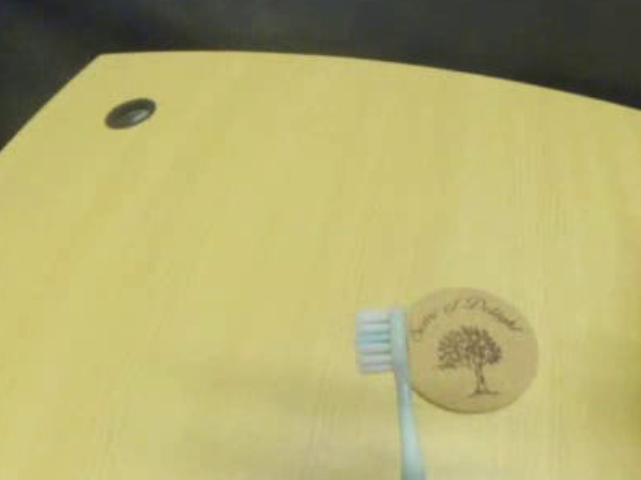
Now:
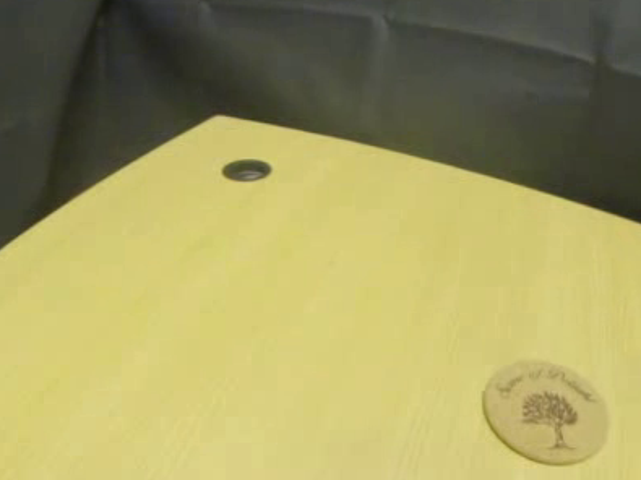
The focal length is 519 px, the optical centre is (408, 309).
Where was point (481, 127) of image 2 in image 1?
[383, 13]
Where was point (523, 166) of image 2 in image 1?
[431, 44]
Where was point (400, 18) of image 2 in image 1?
out of view
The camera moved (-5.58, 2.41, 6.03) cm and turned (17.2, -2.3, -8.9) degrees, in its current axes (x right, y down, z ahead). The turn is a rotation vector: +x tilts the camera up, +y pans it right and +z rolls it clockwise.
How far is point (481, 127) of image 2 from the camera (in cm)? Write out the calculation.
Same point in image 1: (383, 13)
Lens distortion: too large to triangulate
Estimated depth ≈ 74.5 cm
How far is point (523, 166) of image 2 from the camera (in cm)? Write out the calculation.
Same point in image 1: (431, 44)
Lens distortion: too large to triangulate
Estimated depth ≈ 76.7 cm
